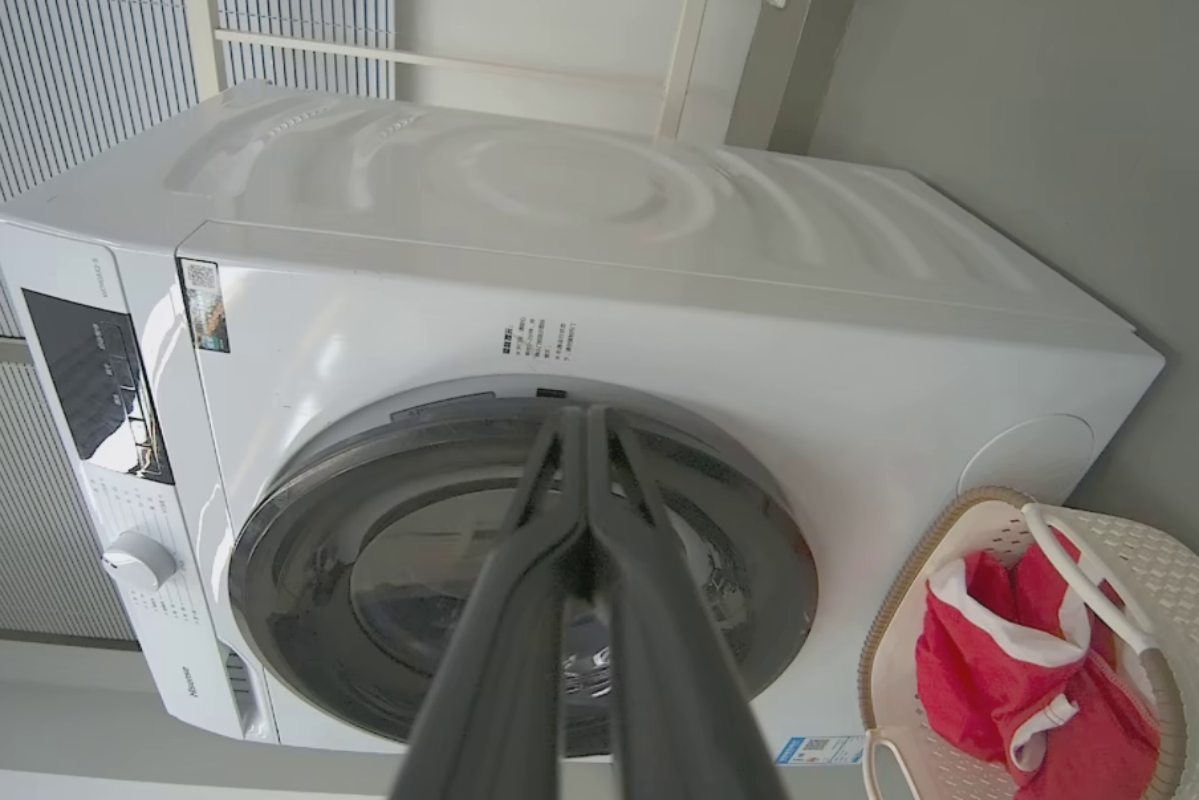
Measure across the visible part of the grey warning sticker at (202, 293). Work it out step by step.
Real size ≈ 6.4 cm
Endpoints: (197, 260), (212, 350)
Size in pixels = sqrt((212 - 197)^2 + (350 - 260)^2) = 91 px
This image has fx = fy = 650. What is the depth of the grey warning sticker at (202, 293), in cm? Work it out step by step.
Depth = focal length * real size / size in pixels = 650 * 6.4 / 91 = 45.7 cm
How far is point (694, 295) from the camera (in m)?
0.459
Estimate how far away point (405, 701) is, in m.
0.646
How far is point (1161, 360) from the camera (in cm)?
47.6
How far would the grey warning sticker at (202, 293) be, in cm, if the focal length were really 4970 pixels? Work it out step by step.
Depth = focal length * real size / size in pixels = 4970 * 6.4 / 91 = 349.5 cm
